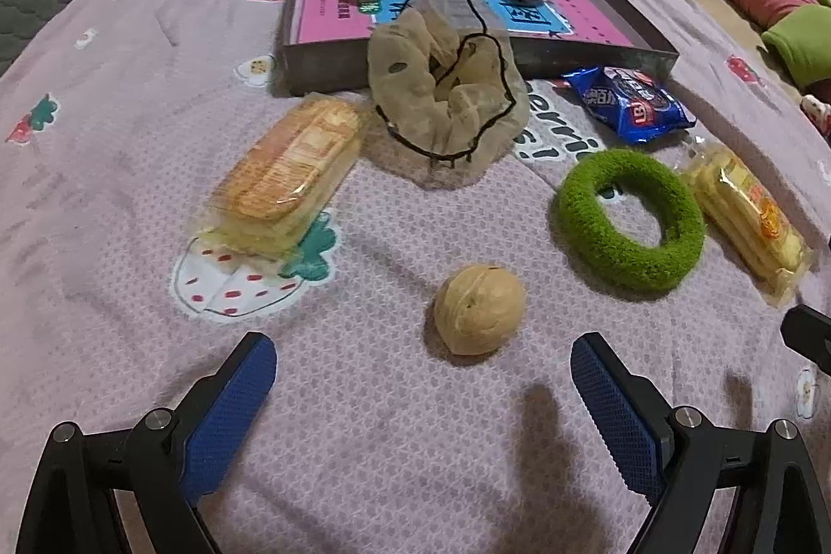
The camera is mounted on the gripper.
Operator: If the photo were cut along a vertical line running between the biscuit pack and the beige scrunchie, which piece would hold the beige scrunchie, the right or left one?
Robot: right
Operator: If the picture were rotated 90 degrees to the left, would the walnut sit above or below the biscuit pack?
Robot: above
